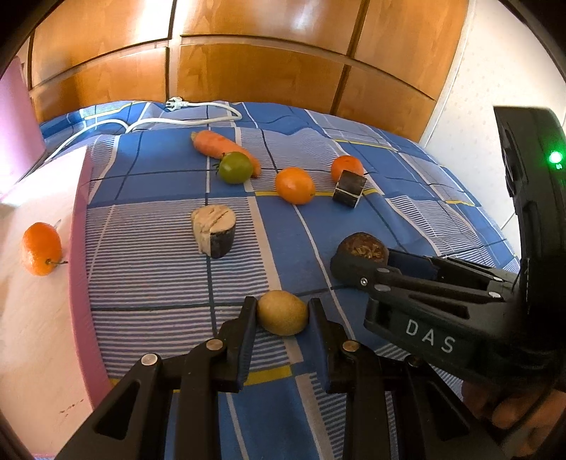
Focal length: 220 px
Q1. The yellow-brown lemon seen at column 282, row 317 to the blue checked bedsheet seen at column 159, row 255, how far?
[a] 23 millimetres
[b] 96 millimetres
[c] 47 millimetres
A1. [b]

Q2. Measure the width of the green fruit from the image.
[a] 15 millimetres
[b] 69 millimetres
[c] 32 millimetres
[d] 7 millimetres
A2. [c]

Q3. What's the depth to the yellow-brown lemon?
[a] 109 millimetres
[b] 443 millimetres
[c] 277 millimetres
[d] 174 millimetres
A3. [a]

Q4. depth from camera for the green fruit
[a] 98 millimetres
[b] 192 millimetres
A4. [b]

